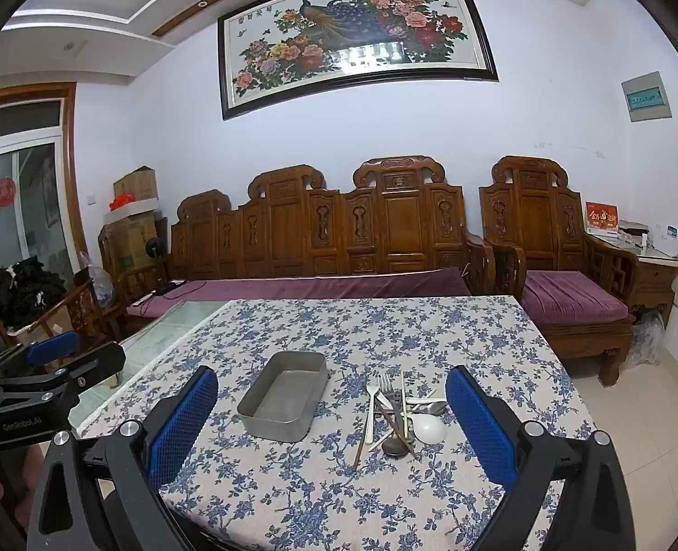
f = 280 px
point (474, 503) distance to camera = 25.1 centimetres
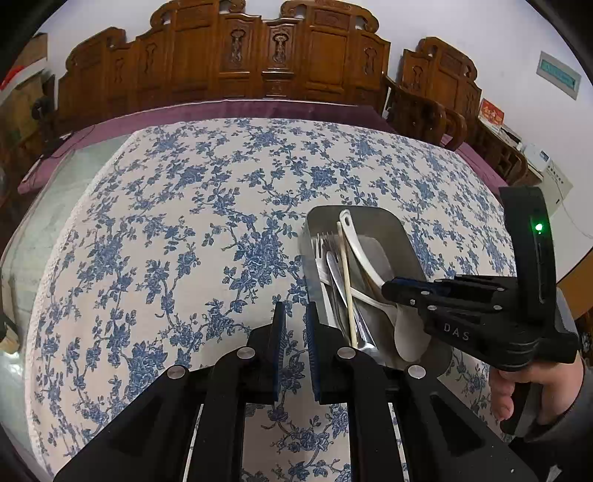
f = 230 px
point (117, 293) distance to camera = 21.3 centimetres
